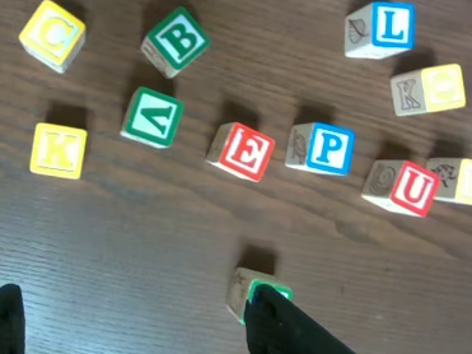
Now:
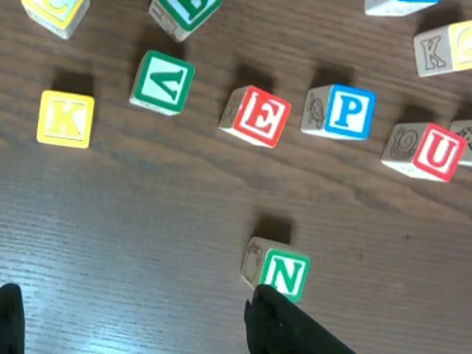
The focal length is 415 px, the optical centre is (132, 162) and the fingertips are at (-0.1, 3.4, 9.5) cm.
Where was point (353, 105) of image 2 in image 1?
[333, 142]
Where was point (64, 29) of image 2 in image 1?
[59, 65]
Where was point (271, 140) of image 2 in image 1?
[256, 174]
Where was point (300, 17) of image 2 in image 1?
[284, 57]
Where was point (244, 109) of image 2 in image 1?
[230, 145]
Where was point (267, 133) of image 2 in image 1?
[252, 167]
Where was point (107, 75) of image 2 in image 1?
[100, 109]
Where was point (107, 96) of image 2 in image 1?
[99, 128]
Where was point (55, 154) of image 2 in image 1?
[47, 184]
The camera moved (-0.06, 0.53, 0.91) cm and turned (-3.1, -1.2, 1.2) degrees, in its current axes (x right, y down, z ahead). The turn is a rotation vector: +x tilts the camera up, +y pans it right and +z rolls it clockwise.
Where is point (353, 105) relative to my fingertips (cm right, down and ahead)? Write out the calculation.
Same point in image 1: (333, 142)
Lens distortion: small
Without the rotation = (333, 142) rotated by (3.1, 1.2, -1.2) degrees = (344, 115)
Shift in y = 115 - 105 = 10 px
Pixels from centre = 115 - 162 = -47 px
Depth = (focal length · move down - pixels from centre · move ahead) / shift = (415 · 0.53 - (-47) · 0.91) / 10 = (219.95 - (-42.77)) / 10 = 262.72 / 10 = 26.3 cm
Right of the camera = (x - centre x) · depth / focal length = (353 - 132) · 26.3 / 415 = 14.0 cm
Down from the camera = (y - centre y) · depth / focal length = (105 - 162) · 26.3 / 415 = -3.6 cm
Offset = (right, down, depth) - fingertips = (14.0, -3.6, 26.3) - (-0.1, 3.4, 9.5) = (14.1, -7.0, 16.8) cm
Between the fingers? no
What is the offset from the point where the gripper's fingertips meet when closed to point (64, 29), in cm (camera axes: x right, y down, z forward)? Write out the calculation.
Same point in image 1: (59, 65)
Lens distortion: small
Without the rotation = (59, 65) rotated by (3.1, 1.2, -1.2) degrees = (65, 43)
Shift in y = 43 - 29 = 14 px
Pixels from centre = 43 - 162 = -119 px
Depth = (focal length · move down - pixels from centre · move ahead) / shift = (415 · 0.53 - (-119) · 0.91) / 14 = (219.95 - (-108.29)) / 14 = 328.24 / 14 = 23.4 cm
Right of the camera = (x - centre x) · depth / focal length = (64 - 132) · 23.4 / 415 = -3.8 cm
Down from the camera = (y - centre y) · depth / focal length = (29 - 162) · 23.4 / 415 = -7.5 cm
Offset = (right, down, depth) - fingertips = (-3.8, -7.5, 23.4) - (-0.1, 3.4, 9.5) = (-3.7, -10.9, 13.9) cm
Between the fingers? no
